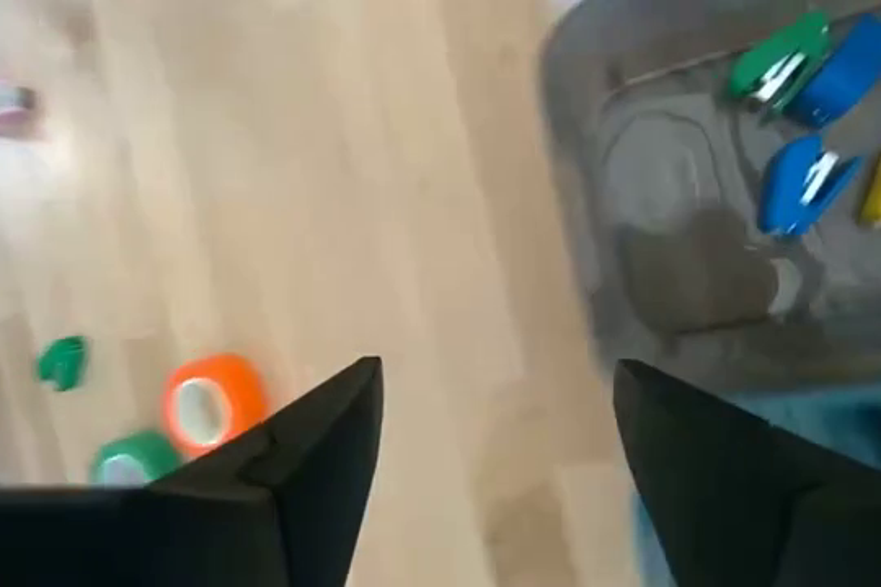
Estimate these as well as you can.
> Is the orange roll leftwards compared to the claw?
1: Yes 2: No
1: Yes
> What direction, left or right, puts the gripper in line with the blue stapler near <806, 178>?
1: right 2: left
1: right
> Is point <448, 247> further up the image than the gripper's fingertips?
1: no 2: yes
2: yes
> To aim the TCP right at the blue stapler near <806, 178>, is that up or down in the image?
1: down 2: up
2: up
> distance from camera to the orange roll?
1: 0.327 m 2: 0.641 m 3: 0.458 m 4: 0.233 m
1: 0.327 m
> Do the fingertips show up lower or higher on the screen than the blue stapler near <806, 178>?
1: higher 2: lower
2: lower
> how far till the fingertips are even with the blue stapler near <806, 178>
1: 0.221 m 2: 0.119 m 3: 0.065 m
2: 0.119 m
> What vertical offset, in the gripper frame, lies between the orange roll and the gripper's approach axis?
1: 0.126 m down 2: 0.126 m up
1: 0.126 m down
